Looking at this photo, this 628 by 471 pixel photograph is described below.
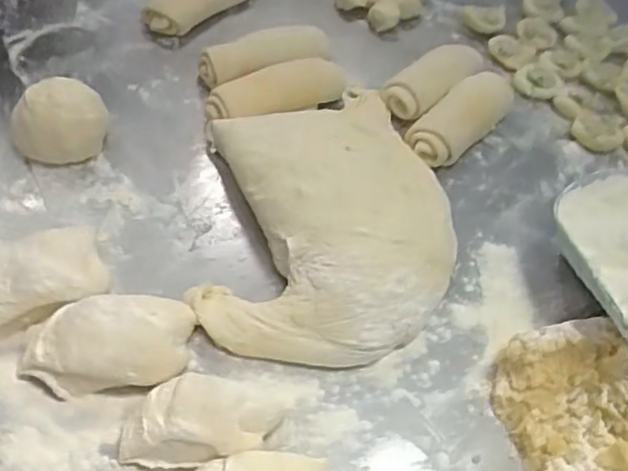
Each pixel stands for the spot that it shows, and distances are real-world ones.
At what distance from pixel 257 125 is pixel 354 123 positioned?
0.303 ft

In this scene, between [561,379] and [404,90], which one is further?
[404,90]

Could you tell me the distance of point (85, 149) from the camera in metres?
0.583

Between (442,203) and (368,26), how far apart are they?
30.0 cm

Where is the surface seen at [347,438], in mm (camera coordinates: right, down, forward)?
(25, 151, 467)

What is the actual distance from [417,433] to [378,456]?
35 millimetres

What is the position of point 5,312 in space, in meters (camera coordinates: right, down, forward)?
(-0.232, 0.058, 0.475)

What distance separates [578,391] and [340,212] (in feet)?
0.731

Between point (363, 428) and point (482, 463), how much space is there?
90mm

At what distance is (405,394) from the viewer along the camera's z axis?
49.1cm

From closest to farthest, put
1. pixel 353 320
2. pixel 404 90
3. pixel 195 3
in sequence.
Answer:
pixel 353 320 → pixel 404 90 → pixel 195 3

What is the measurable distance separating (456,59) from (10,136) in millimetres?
459

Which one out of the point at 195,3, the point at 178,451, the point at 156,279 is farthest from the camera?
the point at 195,3

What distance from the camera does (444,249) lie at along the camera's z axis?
53.7 cm

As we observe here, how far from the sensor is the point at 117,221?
1.860ft

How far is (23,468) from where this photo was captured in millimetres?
434

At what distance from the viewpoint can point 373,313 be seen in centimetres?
48.5

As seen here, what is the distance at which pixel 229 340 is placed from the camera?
48.9 centimetres

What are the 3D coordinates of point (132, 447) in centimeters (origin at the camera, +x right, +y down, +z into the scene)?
(-12.6, 14.7, 43.7)

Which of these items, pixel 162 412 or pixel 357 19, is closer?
pixel 162 412

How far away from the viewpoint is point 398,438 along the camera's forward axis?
47.0 cm

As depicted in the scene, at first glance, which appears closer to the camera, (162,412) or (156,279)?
(162,412)

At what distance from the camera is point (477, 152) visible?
641mm
